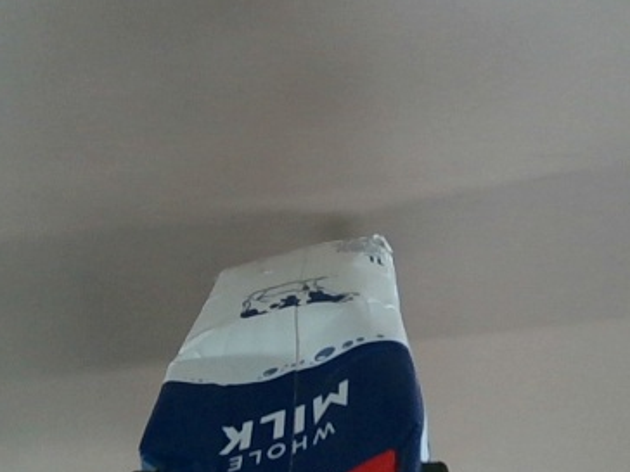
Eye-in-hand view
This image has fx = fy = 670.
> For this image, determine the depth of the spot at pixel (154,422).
Around 6.4 inches.
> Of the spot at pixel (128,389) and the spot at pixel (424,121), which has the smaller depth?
Looks like the spot at pixel (424,121).
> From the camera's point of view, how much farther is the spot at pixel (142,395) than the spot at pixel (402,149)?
2.6 inches, approximately.
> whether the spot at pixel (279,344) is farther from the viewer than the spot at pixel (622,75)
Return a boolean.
False
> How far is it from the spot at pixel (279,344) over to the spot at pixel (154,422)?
About 1.6 inches.
